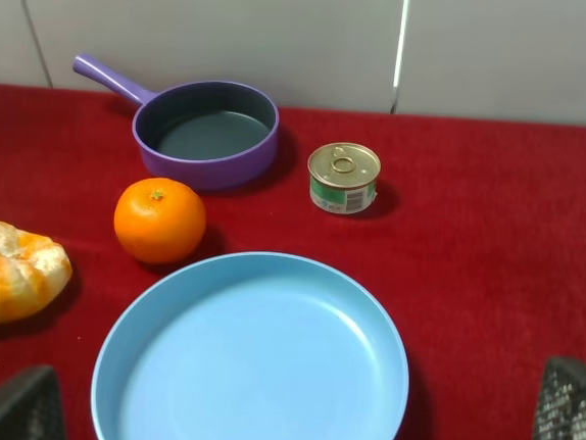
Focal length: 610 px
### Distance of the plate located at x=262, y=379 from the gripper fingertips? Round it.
0.29 metres

